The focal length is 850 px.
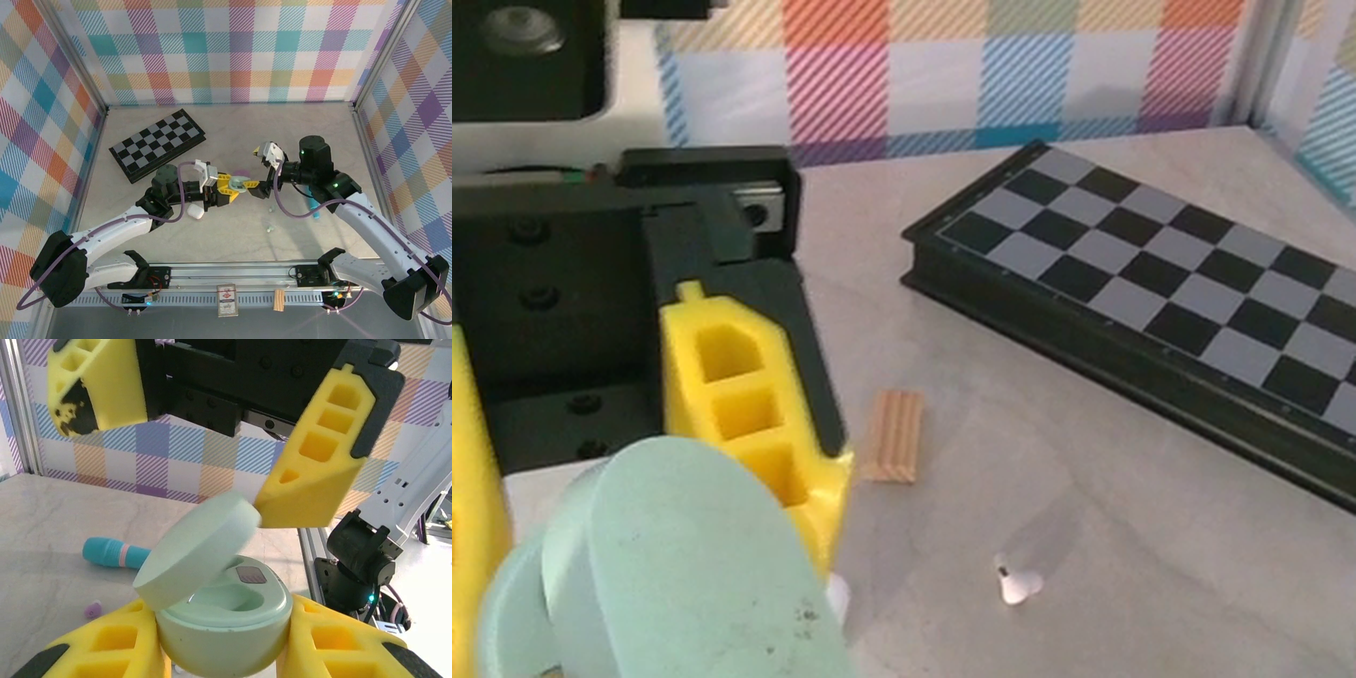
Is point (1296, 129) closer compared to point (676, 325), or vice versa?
point (676, 325)

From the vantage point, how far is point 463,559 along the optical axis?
0.399 ft

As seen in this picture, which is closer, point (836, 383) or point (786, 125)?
point (836, 383)

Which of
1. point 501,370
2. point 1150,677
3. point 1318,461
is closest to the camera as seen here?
point 501,370

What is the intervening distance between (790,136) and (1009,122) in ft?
0.694

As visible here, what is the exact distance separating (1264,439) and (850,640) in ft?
0.876

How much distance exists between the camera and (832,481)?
14.3 centimetres

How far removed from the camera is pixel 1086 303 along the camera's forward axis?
0.538 meters

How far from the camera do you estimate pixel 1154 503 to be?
470 millimetres

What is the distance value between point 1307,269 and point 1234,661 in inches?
11.85

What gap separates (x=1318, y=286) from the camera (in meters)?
0.560

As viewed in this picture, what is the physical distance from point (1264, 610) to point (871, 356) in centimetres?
28.3

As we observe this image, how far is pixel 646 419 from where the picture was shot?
0.623 feet

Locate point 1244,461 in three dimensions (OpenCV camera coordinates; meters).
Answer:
(0.208, 0.075, 0.494)

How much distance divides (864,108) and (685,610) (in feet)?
2.359

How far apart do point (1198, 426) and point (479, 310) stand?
0.435 meters

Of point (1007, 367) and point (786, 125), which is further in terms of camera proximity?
point (786, 125)

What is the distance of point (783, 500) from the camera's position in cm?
14.5

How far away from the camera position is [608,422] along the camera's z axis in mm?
187

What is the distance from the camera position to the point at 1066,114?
0.839 m

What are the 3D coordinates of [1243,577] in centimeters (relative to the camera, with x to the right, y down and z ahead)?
(18.3, 12.9, 43.2)

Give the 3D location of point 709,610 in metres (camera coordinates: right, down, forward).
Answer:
(-0.024, 0.033, 0.103)

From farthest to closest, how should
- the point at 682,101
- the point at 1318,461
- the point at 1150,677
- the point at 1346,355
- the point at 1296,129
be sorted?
the point at 1296,129, the point at 682,101, the point at 1346,355, the point at 1318,461, the point at 1150,677
